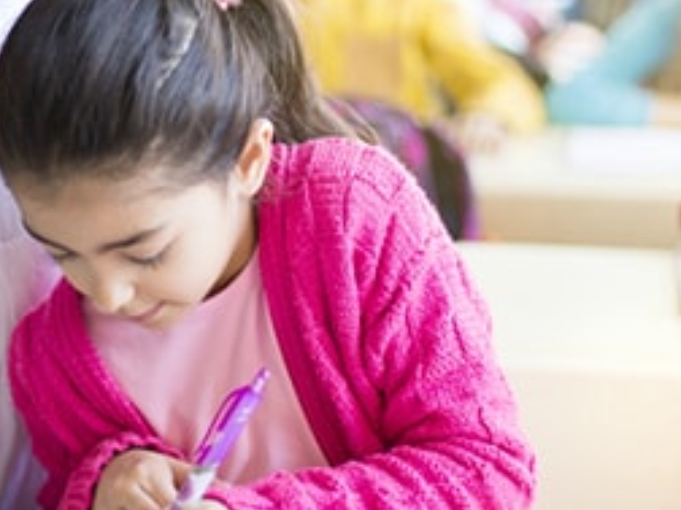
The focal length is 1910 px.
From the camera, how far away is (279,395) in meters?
1.24

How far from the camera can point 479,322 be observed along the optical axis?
4.03ft

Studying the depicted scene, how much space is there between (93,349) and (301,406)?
0.46 ft

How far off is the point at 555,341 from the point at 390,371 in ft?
1.57

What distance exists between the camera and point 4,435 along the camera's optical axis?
1.37 meters

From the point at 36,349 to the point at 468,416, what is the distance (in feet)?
0.95

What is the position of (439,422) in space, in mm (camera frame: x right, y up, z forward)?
(60, -102, 1178)

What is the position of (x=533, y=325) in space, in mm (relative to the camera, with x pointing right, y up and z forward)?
(170, -62, 1710)

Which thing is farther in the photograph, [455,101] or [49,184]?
[455,101]

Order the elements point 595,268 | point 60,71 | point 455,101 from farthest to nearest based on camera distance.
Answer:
point 455,101, point 595,268, point 60,71

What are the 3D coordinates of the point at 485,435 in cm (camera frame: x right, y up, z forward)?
(9, -11, 117)

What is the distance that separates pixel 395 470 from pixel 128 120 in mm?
262

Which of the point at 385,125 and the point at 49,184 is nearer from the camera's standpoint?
the point at 49,184

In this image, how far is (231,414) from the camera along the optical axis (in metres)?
1.11

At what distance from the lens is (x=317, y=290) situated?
1202mm

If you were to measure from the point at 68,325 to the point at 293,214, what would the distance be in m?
0.17

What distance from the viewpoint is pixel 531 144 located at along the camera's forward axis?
10.0 feet

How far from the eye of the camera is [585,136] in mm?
3123

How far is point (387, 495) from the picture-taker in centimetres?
113

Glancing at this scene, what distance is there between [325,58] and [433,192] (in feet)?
3.00

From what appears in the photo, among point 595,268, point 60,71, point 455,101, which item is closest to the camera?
point 60,71

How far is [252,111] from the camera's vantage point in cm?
119

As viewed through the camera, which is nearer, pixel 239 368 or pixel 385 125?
pixel 239 368
